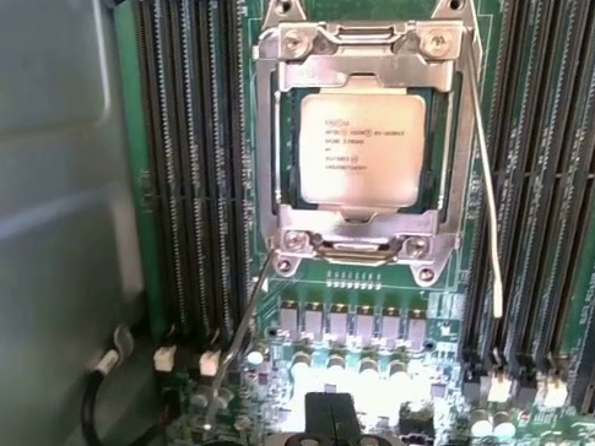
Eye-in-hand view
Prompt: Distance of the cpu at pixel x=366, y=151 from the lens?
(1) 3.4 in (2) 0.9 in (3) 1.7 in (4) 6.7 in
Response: (4) 6.7 in

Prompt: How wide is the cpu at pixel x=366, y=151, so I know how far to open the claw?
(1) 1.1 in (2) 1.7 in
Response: (2) 1.7 in

